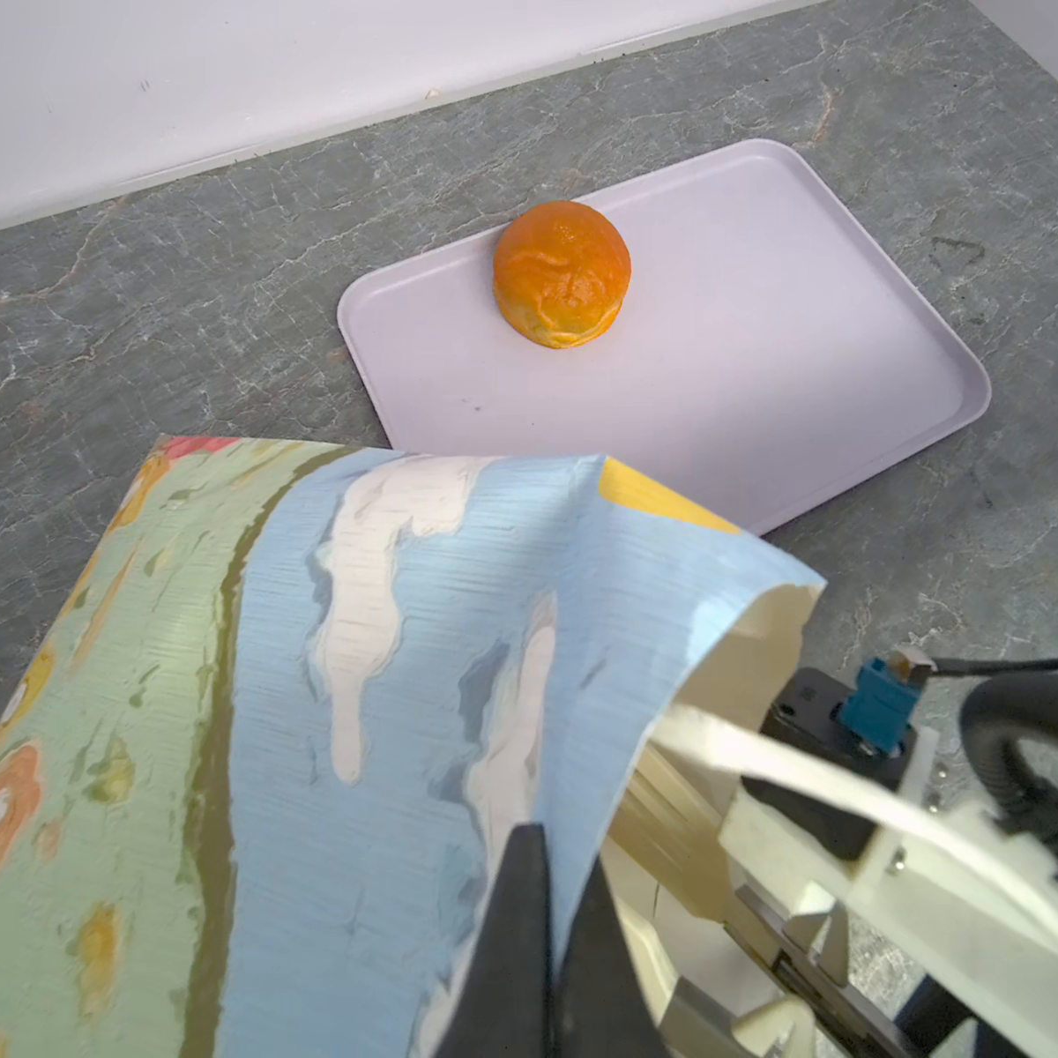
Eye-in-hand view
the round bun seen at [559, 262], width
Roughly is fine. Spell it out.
nine centimetres
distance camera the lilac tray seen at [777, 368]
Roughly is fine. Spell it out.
forty-one centimetres
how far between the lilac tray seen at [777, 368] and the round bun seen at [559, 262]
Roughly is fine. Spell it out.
sixteen centimetres
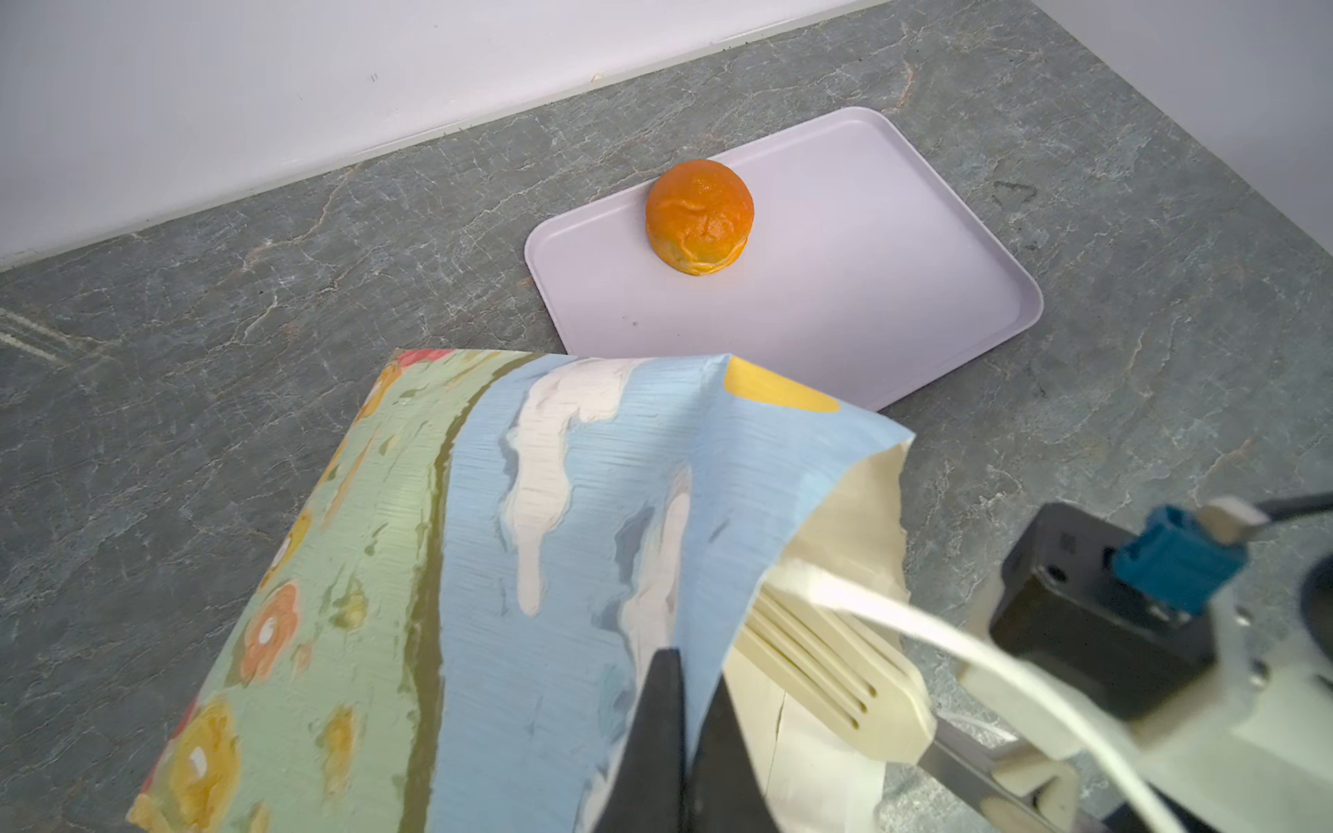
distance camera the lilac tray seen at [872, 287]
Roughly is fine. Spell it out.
forty centimetres
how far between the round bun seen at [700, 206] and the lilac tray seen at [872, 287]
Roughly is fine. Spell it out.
sixteen centimetres
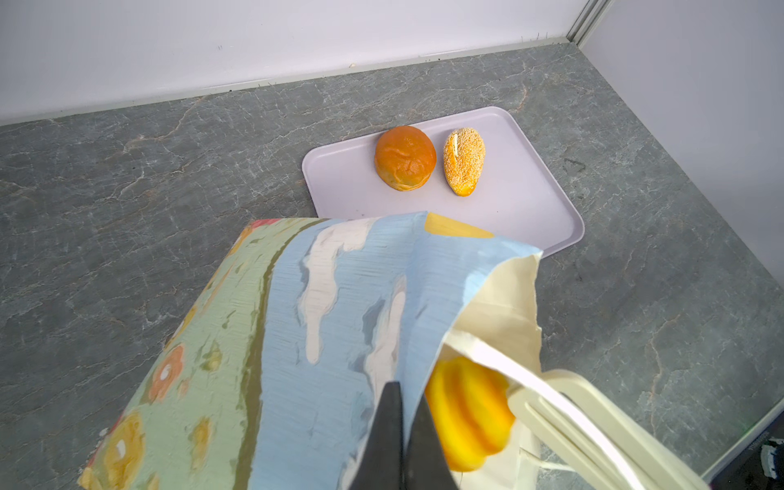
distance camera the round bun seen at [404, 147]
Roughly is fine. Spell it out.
thirty-nine centimetres
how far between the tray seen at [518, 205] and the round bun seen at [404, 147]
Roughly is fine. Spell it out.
twenty centimetres
